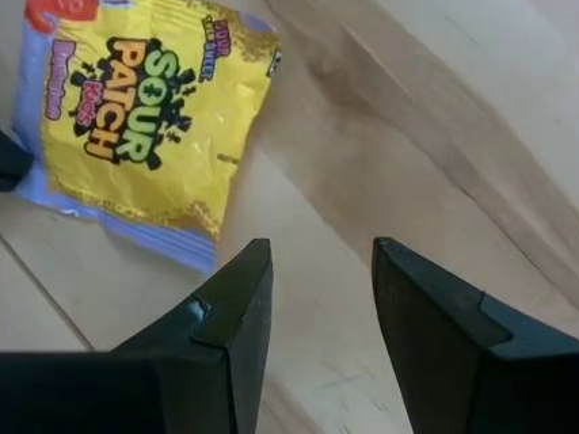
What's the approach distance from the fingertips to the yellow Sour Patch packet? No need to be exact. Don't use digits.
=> four centimetres
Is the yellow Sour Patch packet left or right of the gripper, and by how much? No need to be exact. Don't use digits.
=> left five centimetres
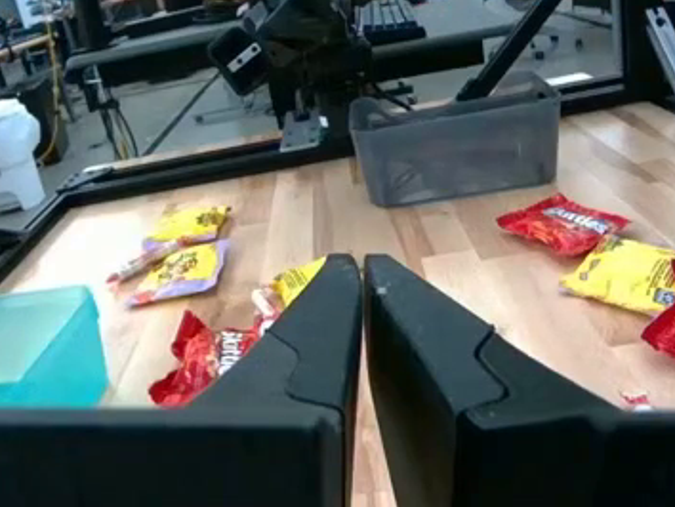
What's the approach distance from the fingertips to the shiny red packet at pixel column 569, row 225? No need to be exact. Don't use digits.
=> thirty-four centimetres
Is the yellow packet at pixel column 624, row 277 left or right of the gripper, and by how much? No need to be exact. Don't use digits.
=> right nineteen centimetres
